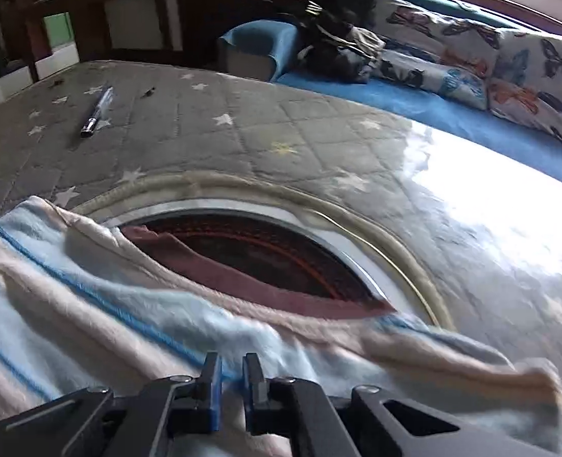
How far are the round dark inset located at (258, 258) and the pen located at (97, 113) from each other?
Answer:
They're about 29.4 cm apart.
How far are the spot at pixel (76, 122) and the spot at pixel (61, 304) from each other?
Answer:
They're about 30.1 cm apart.
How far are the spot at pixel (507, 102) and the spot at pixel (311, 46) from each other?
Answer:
They're about 80.5 cm apart.
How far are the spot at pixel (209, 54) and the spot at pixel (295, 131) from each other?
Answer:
They're about 249.0 cm apart.
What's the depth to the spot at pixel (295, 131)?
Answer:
I'd estimate 35.6 cm.
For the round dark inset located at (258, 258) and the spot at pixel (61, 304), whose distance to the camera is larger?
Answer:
The round dark inset located at (258, 258) is further away.
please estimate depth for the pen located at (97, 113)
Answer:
38.9 cm from the camera.
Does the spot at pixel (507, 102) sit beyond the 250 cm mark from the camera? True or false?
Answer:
False.
